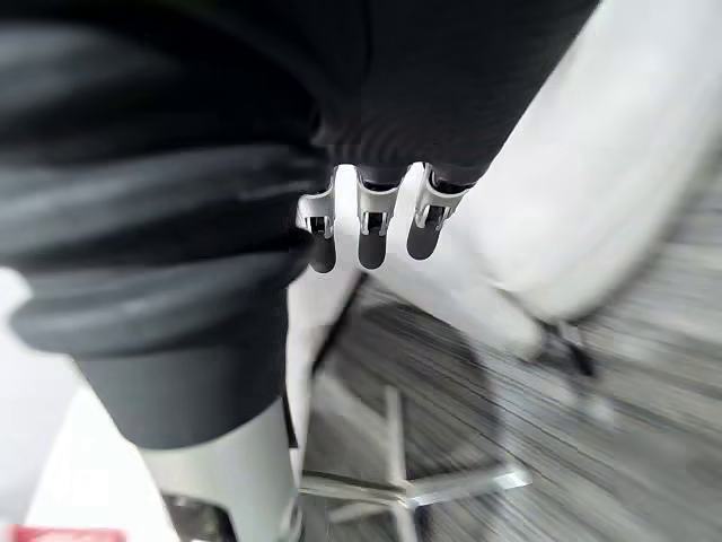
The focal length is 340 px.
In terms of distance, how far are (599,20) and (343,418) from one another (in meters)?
0.846

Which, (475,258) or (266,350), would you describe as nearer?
(266,350)

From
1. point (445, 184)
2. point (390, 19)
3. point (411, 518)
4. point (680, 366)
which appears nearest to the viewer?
point (390, 19)

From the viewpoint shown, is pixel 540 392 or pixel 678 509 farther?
pixel 540 392

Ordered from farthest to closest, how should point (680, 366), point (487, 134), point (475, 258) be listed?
point (680, 366), point (475, 258), point (487, 134)

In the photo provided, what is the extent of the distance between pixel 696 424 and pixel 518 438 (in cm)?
23.4

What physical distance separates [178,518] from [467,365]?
702 millimetres

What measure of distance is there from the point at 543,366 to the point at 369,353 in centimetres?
41.3

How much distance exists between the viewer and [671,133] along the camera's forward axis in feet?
0.948

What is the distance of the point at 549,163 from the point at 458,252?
0.374 ft

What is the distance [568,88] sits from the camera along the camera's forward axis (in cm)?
33.1

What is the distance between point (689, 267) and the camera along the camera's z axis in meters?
0.517

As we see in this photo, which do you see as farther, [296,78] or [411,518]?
[411,518]

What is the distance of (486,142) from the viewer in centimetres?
7.0

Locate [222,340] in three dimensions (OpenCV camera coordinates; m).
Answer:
(-0.020, 0.009, 0.054)

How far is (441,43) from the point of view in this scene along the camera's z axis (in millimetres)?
46

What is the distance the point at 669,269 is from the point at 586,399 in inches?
9.47

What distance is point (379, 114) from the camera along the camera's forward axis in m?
0.056

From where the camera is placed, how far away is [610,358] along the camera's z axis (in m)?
0.541

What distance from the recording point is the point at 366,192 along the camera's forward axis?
0.379ft

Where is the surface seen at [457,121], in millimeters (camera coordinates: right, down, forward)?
(19, -29, 61)

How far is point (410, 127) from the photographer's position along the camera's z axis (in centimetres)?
6.0

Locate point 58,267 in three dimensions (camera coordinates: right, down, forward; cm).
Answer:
(-3.8, -0.2, 4.4)
